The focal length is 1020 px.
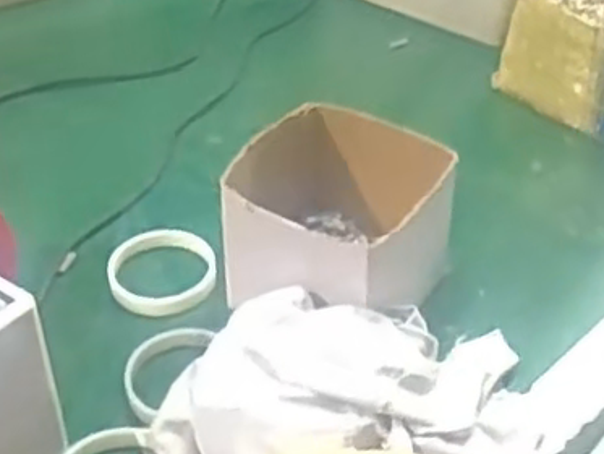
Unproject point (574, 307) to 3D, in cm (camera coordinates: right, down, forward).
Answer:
(21.7, 6.4, 80.8)

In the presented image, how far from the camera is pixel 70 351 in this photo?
748 mm

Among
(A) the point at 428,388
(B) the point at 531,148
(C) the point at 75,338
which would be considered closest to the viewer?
(A) the point at 428,388

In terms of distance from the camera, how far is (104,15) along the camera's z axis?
113.8cm

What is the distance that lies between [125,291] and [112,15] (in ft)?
1.465

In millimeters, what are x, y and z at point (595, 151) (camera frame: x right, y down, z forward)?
(277, -71, 958)

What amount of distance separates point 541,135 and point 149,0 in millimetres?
478

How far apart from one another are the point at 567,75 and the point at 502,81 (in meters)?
0.082

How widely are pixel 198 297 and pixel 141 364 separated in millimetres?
92

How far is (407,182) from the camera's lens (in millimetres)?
792

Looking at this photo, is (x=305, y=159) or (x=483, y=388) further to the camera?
(x=305, y=159)

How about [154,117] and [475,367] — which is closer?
[475,367]

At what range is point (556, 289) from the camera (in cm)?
82.1

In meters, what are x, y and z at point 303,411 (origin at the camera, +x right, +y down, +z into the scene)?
(0.001, 0.114, 0.634)

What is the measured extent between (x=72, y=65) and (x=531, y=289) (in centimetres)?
53.1

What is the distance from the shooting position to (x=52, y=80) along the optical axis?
1.035 metres

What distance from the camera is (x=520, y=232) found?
0.861m

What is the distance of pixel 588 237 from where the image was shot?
2.881 feet

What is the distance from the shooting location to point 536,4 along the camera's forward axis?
37.11 inches

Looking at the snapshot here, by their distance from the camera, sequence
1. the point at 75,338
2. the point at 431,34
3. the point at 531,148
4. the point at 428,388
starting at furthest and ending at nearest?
the point at 431,34 → the point at 531,148 → the point at 75,338 → the point at 428,388

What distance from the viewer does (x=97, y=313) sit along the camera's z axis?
78.5 centimetres

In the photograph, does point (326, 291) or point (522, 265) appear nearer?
point (326, 291)

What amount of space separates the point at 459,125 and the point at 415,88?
0.077m
